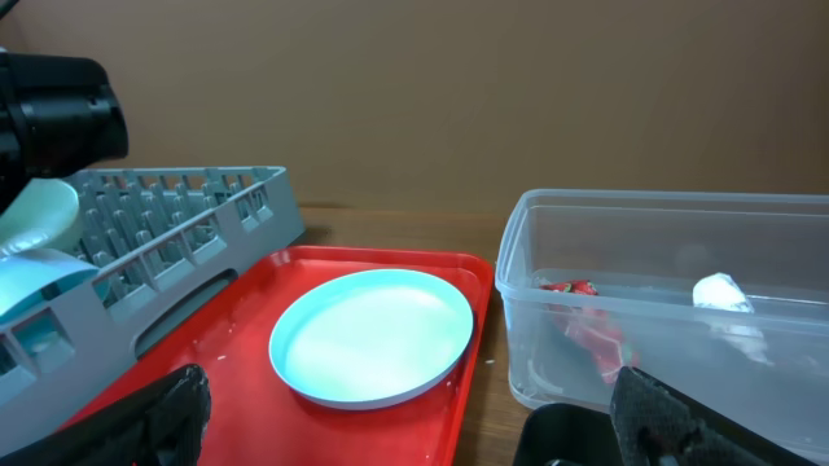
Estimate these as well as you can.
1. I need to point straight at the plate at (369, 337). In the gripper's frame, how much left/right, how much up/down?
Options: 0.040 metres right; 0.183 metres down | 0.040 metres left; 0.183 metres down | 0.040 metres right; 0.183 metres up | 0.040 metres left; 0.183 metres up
0.040 metres left; 0.183 metres down
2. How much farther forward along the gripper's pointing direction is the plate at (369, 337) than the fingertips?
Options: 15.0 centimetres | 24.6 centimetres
24.6 centimetres
